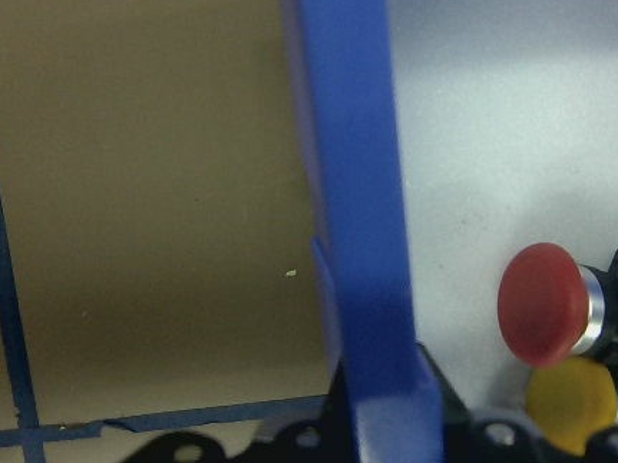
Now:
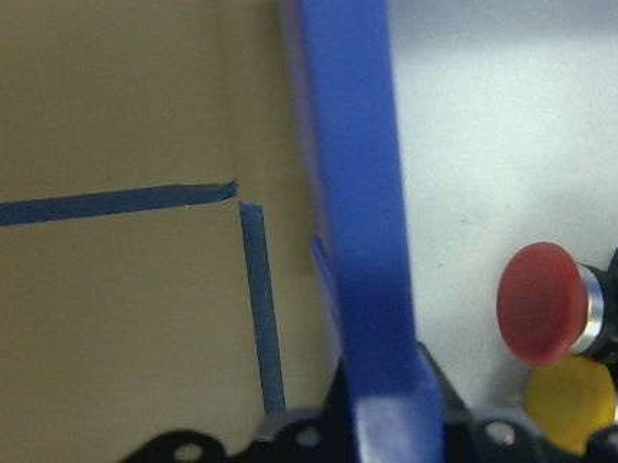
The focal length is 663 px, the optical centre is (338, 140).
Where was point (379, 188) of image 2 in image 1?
moved
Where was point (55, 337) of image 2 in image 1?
out of view
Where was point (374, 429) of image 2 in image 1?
moved
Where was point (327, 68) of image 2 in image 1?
moved
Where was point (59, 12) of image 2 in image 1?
out of view
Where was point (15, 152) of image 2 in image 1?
out of view
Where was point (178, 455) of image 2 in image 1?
on the gripper
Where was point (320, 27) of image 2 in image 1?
moved
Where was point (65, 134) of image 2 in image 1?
out of view
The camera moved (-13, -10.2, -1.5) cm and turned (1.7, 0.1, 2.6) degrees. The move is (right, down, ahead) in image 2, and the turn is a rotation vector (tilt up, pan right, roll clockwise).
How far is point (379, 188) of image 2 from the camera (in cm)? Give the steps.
In image 1: it moved, so can't triangulate
Estimated depth ≈ 10.7 cm
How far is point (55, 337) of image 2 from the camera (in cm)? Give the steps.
In image 1: out of view, so can't triangulate
Estimated depth ≈ 29.2 cm
